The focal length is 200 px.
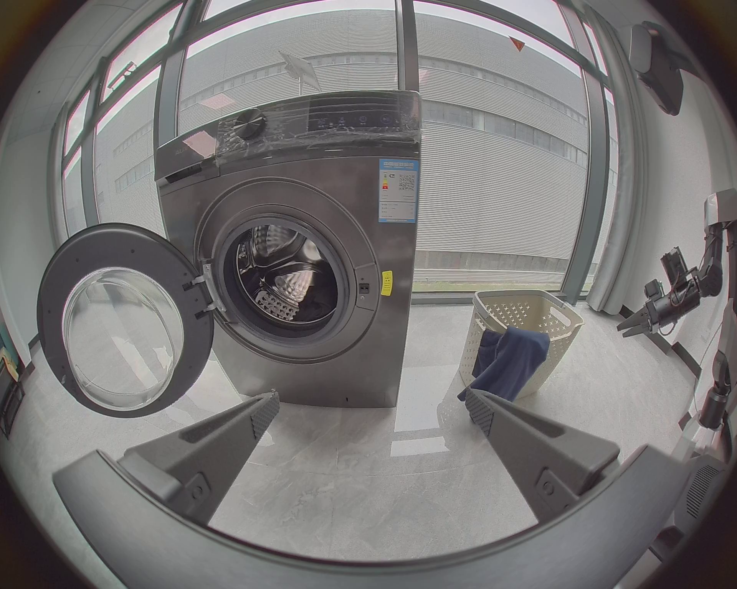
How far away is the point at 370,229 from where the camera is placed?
0.354 m

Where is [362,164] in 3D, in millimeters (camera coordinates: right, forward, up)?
(-9, 299, 217)

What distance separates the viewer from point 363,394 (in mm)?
583

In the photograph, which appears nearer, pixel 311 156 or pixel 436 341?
pixel 311 156

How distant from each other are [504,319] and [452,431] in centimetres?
47.3

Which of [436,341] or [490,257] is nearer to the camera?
[436,341]

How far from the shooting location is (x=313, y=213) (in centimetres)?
34.7

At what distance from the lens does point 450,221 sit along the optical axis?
1.099m

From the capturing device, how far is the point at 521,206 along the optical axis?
103.7 centimetres

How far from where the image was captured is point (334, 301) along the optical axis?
540 millimetres

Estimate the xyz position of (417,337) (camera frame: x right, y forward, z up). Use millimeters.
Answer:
(246, 982, -221)

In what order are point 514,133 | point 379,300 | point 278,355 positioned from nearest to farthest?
point 379,300, point 278,355, point 514,133

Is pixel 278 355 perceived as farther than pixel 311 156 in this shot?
Yes

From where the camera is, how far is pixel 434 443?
511 mm

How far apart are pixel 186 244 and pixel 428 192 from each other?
1.111 m

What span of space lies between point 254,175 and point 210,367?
885 mm

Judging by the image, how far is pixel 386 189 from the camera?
1.047ft

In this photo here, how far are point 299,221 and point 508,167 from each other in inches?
51.10

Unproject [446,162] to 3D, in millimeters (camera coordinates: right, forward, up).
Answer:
(430, 940, 729)

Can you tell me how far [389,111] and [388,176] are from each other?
0.367ft

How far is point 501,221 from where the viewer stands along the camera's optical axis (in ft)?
3.568

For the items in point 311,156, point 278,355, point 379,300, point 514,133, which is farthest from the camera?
point 514,133

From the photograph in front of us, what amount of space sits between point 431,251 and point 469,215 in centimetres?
32.5
